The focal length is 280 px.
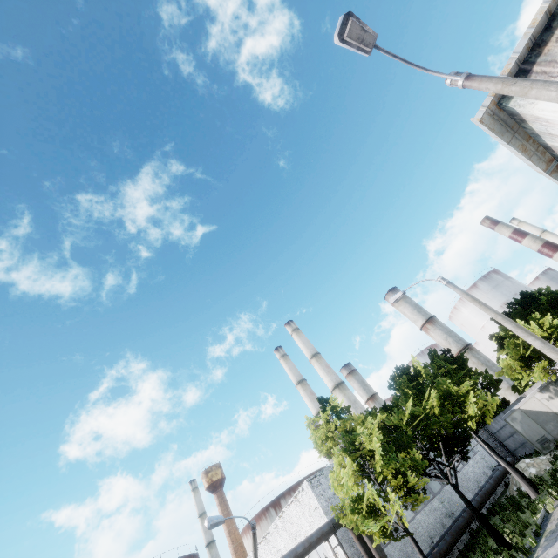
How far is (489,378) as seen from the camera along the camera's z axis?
33.6 m

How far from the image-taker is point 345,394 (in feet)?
137

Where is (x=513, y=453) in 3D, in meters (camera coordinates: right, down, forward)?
(23.05, 17.21, 27.47)

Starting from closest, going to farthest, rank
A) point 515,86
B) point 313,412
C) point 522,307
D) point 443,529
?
1. point 515,86
2. point 443,529
3. point 522,307
4. point 313,412

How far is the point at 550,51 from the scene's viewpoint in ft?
25.9

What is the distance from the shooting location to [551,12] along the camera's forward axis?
7.80 m

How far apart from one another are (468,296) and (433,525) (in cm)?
1841

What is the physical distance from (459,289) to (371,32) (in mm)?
10159

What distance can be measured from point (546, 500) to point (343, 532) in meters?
11.1

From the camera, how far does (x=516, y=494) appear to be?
60.3 ft

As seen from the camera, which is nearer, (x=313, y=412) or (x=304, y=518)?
(x=304, y=518)

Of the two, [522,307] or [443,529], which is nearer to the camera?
[443,529]

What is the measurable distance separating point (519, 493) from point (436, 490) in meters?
6.23

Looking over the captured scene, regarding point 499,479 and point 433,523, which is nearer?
point 433,523

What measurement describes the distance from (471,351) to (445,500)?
61.0 meters

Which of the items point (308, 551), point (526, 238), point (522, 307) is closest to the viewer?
point (308, 551)

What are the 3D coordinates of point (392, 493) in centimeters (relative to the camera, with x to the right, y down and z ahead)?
(539, 1018, 1321)

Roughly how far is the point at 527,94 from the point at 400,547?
24.2 m

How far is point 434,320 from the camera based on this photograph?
77938mm

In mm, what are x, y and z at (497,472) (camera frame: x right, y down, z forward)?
(17418, 15471, 22250)

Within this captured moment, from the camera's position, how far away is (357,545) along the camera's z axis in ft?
53.5

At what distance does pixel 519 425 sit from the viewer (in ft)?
79.1

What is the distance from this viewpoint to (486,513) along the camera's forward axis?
21203mm
